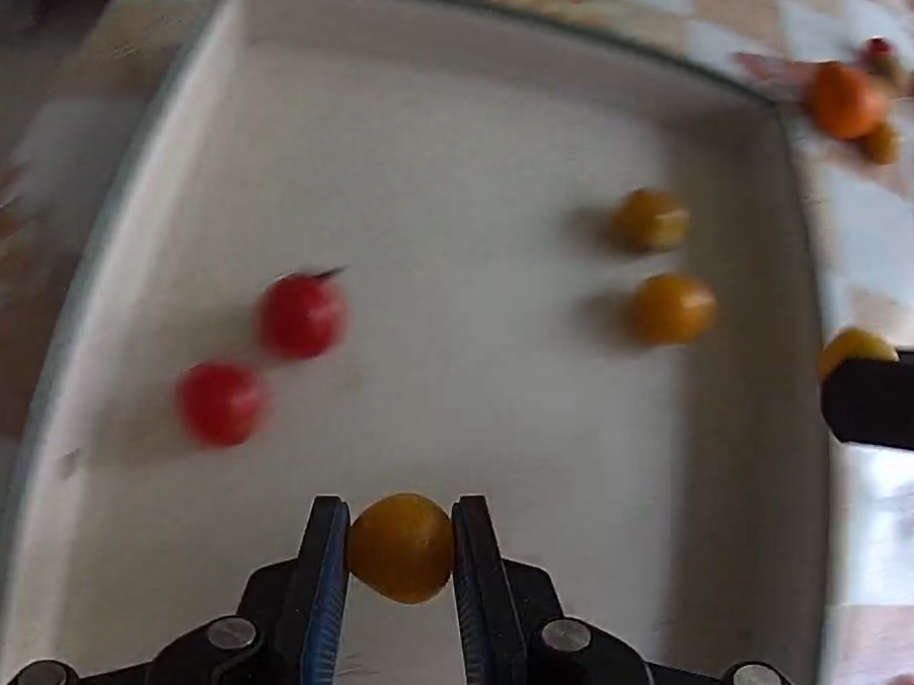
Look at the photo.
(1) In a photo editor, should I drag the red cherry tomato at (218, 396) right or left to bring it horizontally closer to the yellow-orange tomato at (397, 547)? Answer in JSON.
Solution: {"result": "right"}
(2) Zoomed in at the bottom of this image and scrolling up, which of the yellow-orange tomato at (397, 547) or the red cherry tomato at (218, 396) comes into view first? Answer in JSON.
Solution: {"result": "the yellow-orange tomato"}
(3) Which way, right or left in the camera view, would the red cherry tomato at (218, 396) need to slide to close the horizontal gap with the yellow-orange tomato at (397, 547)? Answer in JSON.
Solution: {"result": "right"}
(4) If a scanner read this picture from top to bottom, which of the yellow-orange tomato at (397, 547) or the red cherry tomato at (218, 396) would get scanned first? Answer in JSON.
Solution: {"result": "the red cherry tomato"}
